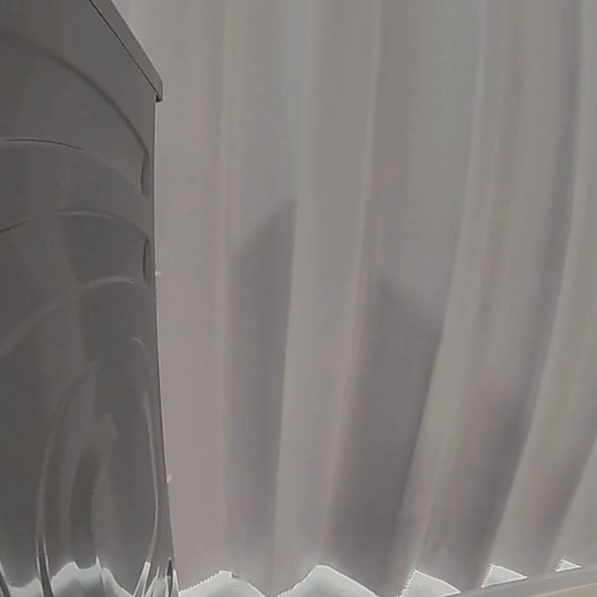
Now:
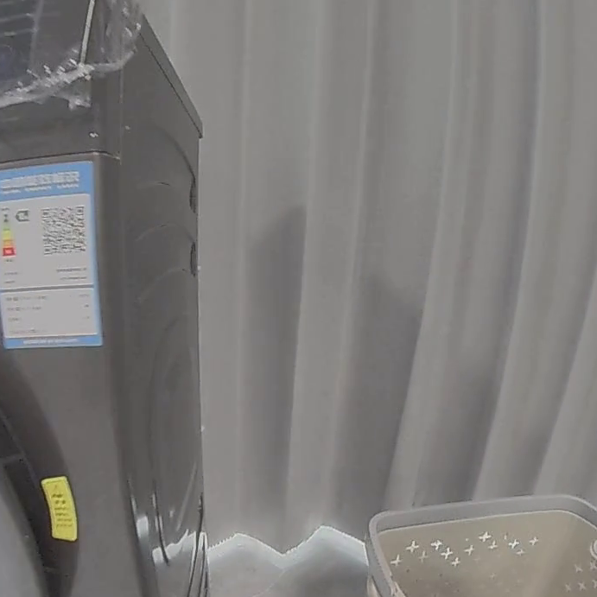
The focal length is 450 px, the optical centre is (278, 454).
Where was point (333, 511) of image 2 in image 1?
[331, 550]
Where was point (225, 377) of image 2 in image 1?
[201, 405]
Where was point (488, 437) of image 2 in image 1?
[516, 473]
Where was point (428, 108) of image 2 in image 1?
[451, 75]
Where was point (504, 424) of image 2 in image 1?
[533, 458]
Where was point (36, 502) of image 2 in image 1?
out of view
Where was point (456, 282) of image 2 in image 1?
[482, 289]
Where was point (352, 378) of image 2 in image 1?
[356, 404]
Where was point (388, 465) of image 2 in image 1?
[398, 506]
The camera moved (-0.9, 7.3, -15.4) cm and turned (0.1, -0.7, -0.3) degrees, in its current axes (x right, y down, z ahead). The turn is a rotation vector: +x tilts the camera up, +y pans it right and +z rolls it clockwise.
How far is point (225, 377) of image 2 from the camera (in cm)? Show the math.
In image 1: (201, 405)
Lens distortion: small
Without the rotation = (201, 405) rotated by (-0.1, 0.7, 0.3) degrees = (207, 406)
Shift in y = 406 - 377 = 29 px
Pixels from centre = 406 - 454 = -48 px
Depth = (focal length * move down - pixels from centre * move ahead) / shift = (450 * 7.3 - (-48) * (-15.4)) / 29 = (3285 - 739.2) / 29 = 2545.8 / 29 = 87.8 cm
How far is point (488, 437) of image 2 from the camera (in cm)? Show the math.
In image 1: (516, 473)
Lens distortion: too large to triangulate
Depth ~ 89.2 cm
